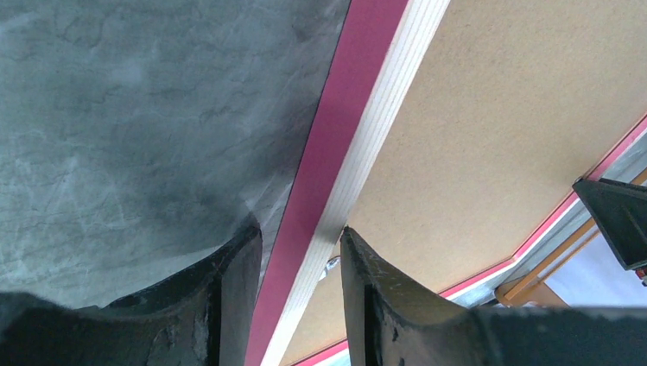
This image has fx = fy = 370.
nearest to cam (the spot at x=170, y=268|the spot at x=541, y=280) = spot at x=170, y=268
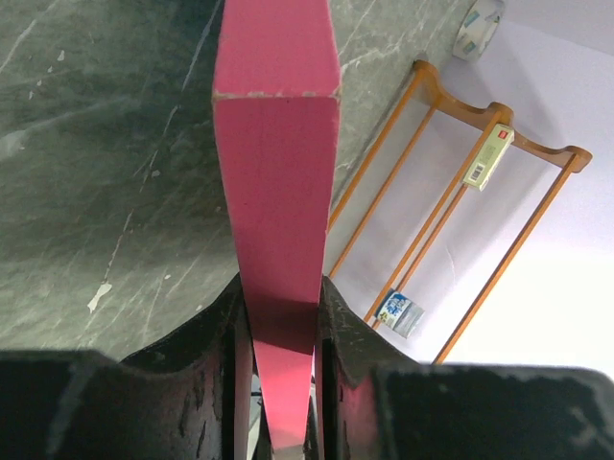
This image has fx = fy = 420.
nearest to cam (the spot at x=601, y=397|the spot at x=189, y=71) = spot at x=601, y=397
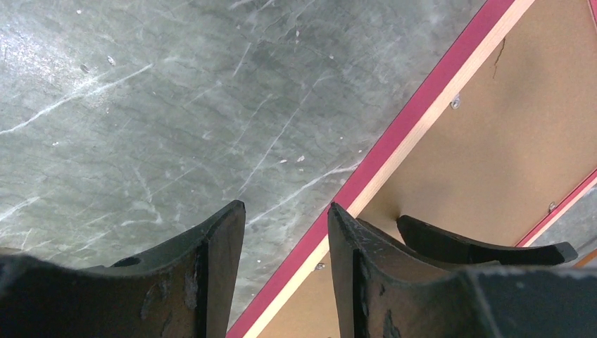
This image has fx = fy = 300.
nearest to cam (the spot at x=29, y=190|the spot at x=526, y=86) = spot at x=29, y=190
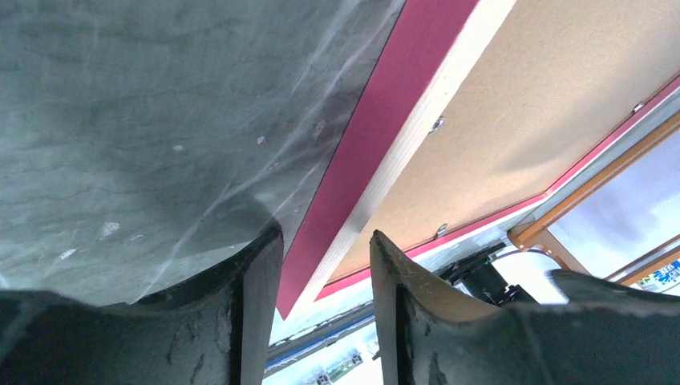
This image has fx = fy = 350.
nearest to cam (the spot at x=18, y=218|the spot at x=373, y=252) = spot at x=18, y=218
